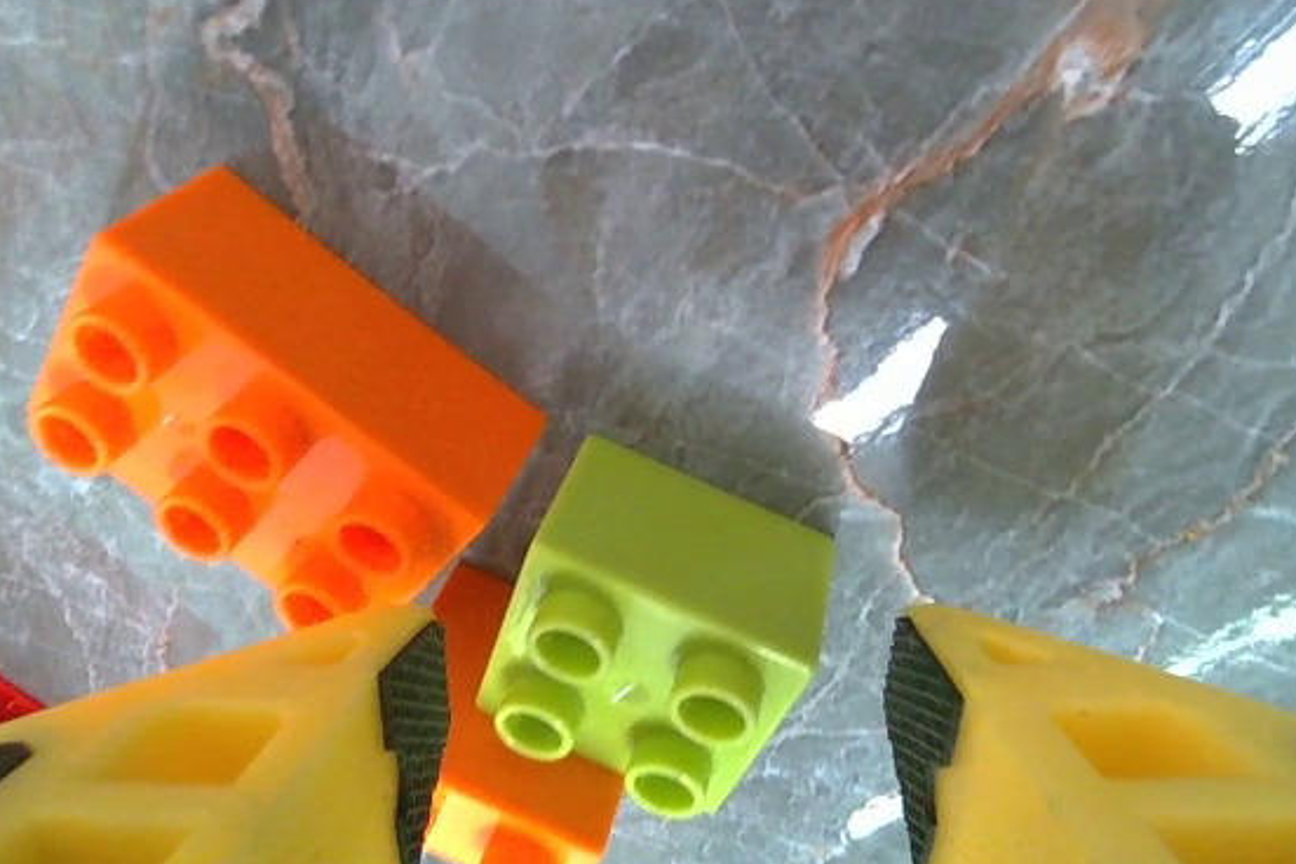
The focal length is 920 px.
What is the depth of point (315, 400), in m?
0.091
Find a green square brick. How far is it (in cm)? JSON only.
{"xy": [653, 623], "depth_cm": 9.2}
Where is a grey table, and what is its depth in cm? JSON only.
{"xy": [841, 29], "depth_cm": 7.9}
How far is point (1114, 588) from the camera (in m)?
0.100
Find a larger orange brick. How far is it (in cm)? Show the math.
Position in the image: (278, 426)
Edge pixels: (80, 269), (453, 558)
Size in the image = √((453 - 80)² + (558 - 269)²) = 472 px
True size ≈ 4.7 cm
Depth = focal length × true size / size in the image = 920 × 4.7 / 472 = 9.2 cm
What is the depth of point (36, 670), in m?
0.177
